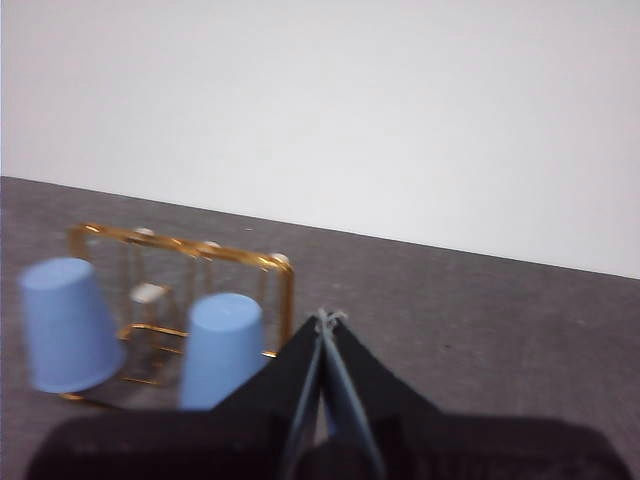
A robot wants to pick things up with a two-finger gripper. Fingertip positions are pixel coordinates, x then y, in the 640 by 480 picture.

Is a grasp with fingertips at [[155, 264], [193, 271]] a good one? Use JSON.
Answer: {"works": false, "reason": "too_narrow"}

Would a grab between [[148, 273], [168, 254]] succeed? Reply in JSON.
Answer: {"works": true}

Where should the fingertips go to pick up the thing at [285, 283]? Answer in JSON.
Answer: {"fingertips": [[158, 275], [181, 258]]}

